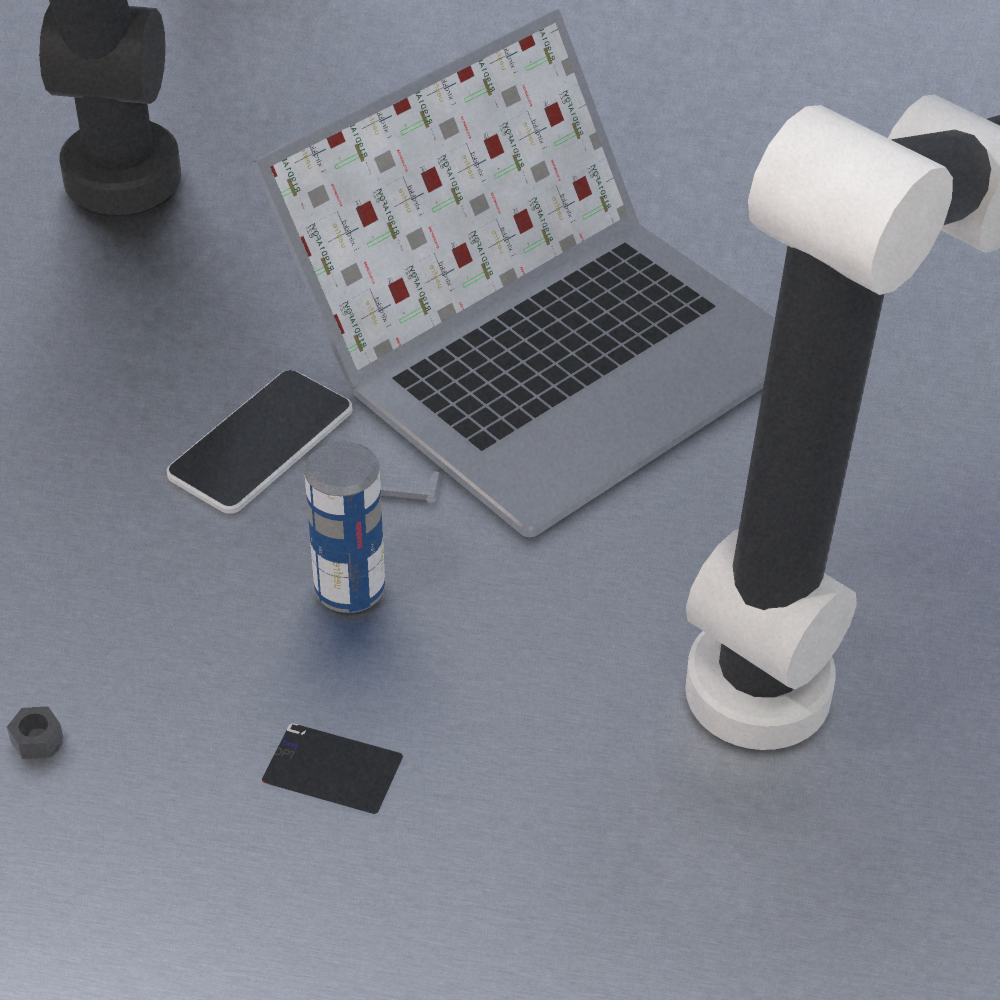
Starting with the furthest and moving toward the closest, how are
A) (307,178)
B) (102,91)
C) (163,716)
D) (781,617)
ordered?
(102,91)
(307,178)
(163,716)
(781,617)

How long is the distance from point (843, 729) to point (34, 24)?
1.117 m

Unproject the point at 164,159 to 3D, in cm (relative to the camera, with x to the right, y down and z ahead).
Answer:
(-29.9, -30.4, 189.8)

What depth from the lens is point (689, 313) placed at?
1793mm

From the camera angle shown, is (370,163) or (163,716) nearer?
(163,716)

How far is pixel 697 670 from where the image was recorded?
1.499m

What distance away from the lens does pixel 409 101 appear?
68.53 inches

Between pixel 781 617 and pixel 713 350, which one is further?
pixel 713 350

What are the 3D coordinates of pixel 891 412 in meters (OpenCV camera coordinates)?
(0.319, -0.071, 1.731)

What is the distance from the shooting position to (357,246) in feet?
5.653

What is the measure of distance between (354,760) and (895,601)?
1.393 ft

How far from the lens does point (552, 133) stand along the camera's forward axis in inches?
71.69

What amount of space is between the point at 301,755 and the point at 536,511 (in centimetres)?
28.0

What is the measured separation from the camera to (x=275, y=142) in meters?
1.973

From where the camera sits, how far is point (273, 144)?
6.467 feet

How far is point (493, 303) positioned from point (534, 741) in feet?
1.485

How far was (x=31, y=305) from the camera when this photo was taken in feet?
5.951
